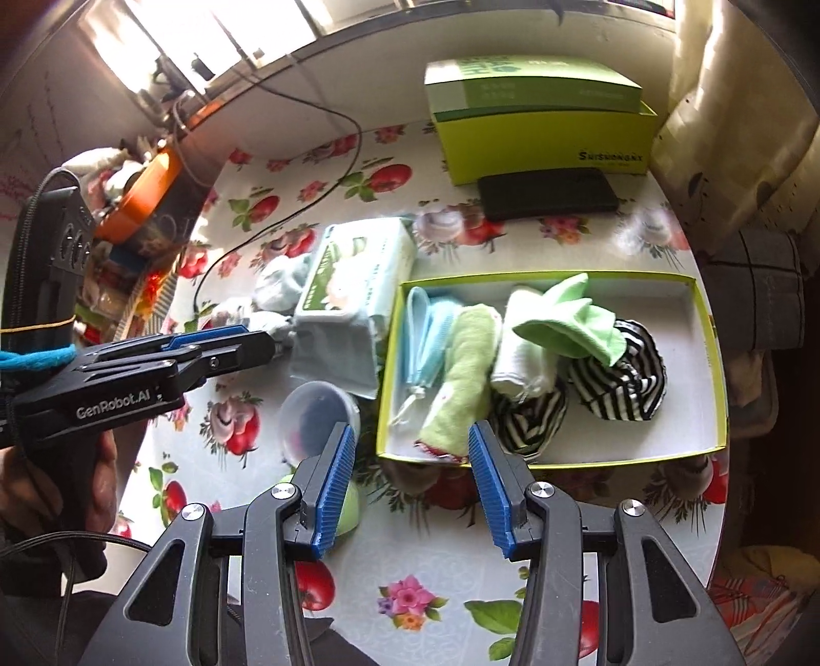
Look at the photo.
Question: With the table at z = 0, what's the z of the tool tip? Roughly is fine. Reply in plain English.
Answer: To bring its tips level with the table, the hand must descend 13 centimeters.

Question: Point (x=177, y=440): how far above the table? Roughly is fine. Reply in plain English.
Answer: Measured up from the table, point (x=177, y=440) is at 0 centimeters.

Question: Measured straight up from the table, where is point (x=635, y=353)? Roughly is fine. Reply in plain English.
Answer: Point (x=635, y=353) is 3 centimeters above the table.

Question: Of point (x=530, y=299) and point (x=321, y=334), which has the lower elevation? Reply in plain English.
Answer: The one that's lower is point (x=530, y=299).

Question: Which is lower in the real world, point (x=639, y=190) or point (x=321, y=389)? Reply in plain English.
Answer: Of point (x=639, y=190) and point (x=321, y=389), point (x=639, y=190) is lower.

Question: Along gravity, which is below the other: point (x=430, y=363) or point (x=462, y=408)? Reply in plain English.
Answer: The one that's lower is point (x=430, y=363).

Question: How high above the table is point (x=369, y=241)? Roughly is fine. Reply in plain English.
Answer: Measured up from the table, point (x=369, y=241) is at 6 centimeters.

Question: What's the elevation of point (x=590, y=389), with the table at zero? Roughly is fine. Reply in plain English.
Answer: Measured up from the table, point (x=590, y=389) is at 3 centimeters.

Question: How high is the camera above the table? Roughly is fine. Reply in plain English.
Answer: The lens's height over the table is 26 centimeters.

